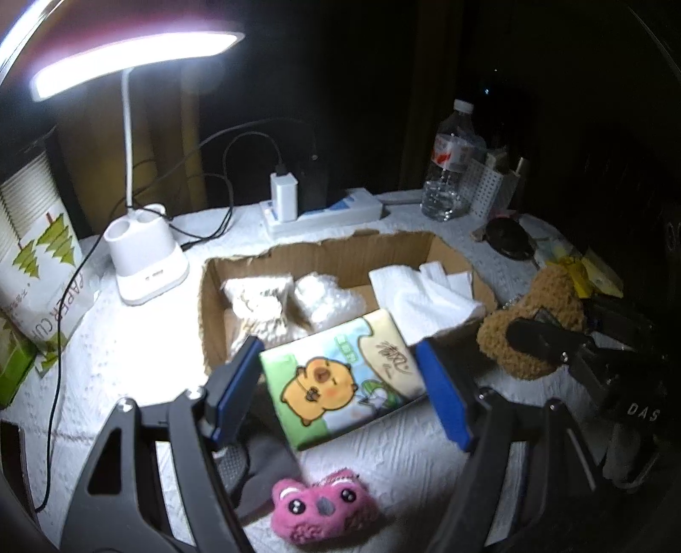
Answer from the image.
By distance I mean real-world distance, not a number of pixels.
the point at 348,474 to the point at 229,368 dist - 13.4 centimeters
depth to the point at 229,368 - 8.9 centimeters
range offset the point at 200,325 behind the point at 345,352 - 6.5 centimeters
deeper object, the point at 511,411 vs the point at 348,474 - the point at 348,474
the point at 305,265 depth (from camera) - 26.6 centimeters
